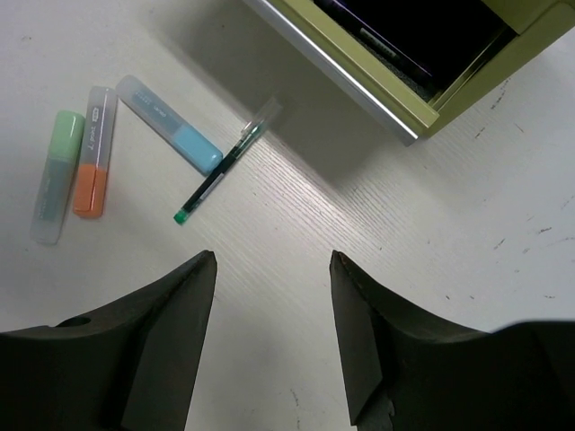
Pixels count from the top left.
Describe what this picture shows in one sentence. Two dark gripper fingers reach over a pale surface where three highlighter-like markers and a slim pen lie near an olive-green box-like object.
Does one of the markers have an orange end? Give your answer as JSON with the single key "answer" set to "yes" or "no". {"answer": "yes"}
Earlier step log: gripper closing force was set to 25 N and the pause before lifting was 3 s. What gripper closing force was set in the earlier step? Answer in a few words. 25 N
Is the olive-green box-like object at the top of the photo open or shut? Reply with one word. Open
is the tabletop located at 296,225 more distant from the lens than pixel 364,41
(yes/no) yes
